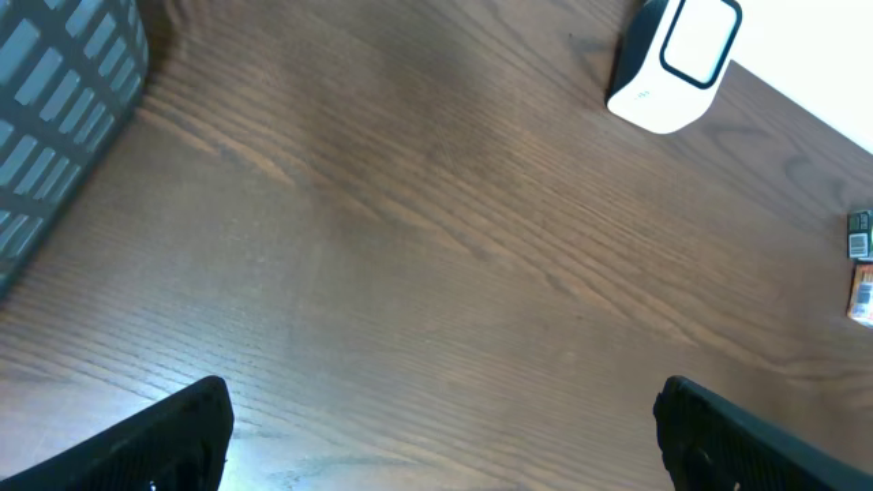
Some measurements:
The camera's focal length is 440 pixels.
I need to point straight at the grey basket at (74,48). How much left/right, how much up/down? In cm, please. Digits only. Use signs: + is right and down.
(-16.7, -6.5)

how far do the fingers have to go forward to get to the grey basket at (74,48)
In cm, please. Digits only.
14.9

